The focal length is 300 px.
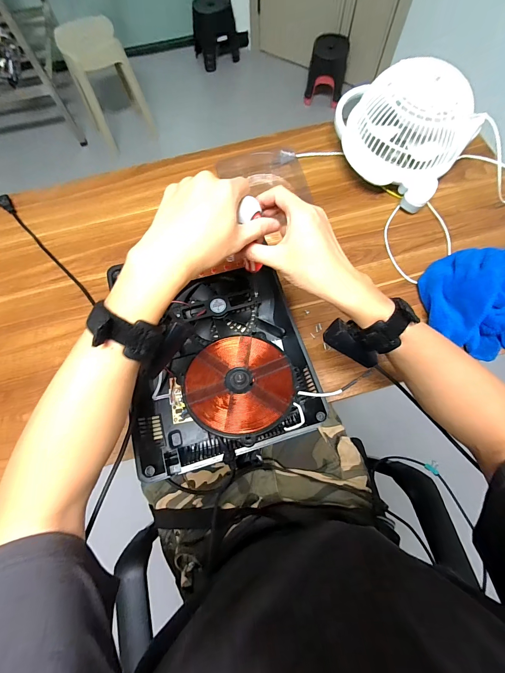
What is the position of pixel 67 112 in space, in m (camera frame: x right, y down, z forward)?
(-0.998, -1.207, 1.604)

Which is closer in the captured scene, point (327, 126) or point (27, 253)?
point (27, 253)

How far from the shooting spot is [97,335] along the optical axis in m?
0.229

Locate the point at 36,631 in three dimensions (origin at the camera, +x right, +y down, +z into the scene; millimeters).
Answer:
(-142, 193, 195)

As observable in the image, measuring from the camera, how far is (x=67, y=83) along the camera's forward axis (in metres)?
1.610

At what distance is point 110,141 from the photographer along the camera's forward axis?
157.8 centimetres

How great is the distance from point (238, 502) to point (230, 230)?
50.9 cm

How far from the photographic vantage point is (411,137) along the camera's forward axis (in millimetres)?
534

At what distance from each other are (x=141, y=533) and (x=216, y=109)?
2.625 m

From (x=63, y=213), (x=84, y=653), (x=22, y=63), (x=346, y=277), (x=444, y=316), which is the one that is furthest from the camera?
(x=22, y=63)

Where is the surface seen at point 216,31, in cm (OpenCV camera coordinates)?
(-23.2, -194.9, 190.4)

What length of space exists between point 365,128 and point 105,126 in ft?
4.988

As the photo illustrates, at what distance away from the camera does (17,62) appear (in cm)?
143.9

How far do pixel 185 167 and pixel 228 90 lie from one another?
6.768 feet

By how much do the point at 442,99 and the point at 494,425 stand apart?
1.803 feet

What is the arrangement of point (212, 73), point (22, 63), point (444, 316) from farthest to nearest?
point (212, 73) > point (22, 63) > point (444, 316)

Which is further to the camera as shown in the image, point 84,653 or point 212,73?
point 212,73

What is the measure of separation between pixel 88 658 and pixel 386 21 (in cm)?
250.1

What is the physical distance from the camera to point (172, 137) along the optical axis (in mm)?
2174

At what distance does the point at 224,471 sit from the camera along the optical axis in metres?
0.607

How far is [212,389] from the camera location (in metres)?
0.410

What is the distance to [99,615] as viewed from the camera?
231 millimetres
